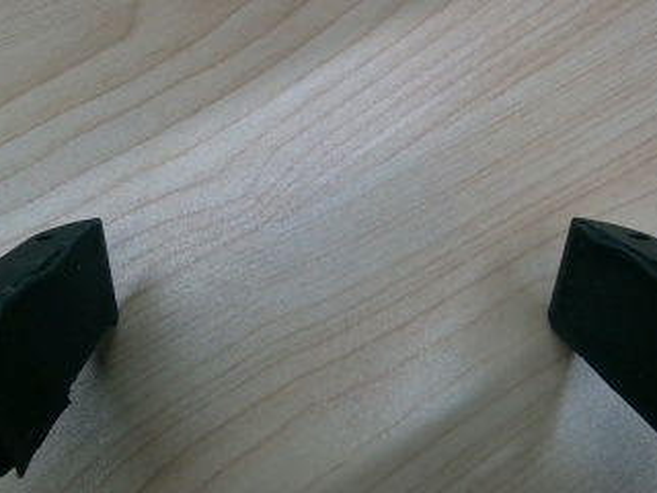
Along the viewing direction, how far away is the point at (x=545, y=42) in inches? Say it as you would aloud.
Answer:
five inches
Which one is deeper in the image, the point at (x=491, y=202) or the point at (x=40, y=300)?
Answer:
the point at (x=491, y=202)
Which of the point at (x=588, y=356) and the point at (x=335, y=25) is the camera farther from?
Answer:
the point at (x=335, y=25)
